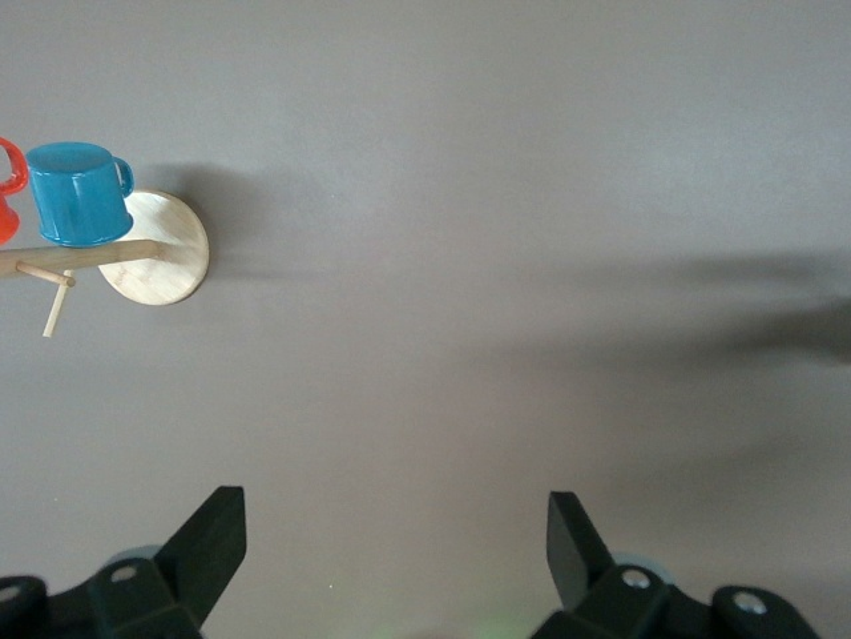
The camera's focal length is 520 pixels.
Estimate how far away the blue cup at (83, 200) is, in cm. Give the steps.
Real size ≈ 9.0 cm
Endpoints: (76, 143), (89, 246)
Size in the image = √((89 - 76)² + (246 - 143)²) = 104 px
Depth = focal length × real size / size in the image = 520 × 9.0 / 104 = 45.0 cm
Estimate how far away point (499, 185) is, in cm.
57.1
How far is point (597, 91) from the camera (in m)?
0.549
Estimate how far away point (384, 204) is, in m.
0.578
